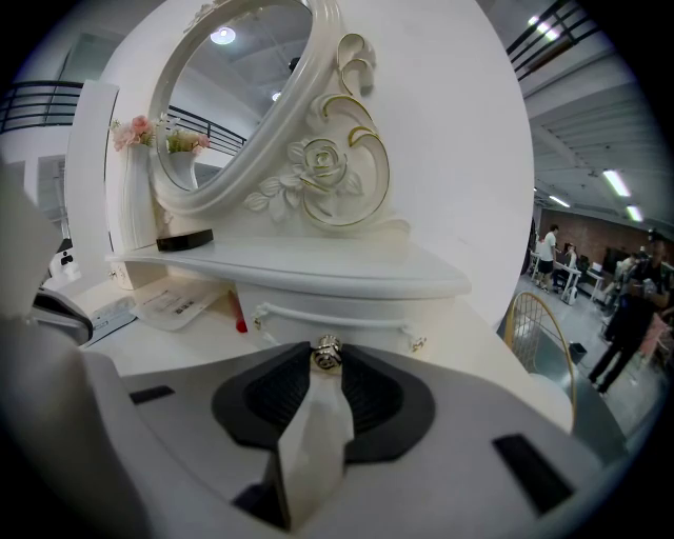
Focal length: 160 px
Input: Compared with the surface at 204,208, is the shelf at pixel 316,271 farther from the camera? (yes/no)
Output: no
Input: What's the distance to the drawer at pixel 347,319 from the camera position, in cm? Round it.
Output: Its depth is about 11 centimeters.
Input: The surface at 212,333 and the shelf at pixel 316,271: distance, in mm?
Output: Best guess: 162 millimeters.
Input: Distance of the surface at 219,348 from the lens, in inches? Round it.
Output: 5 inches from the camera.
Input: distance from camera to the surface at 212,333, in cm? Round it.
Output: Roughly 15 centimeters from the viewpoint.
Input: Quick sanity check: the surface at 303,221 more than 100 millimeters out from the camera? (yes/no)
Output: yes
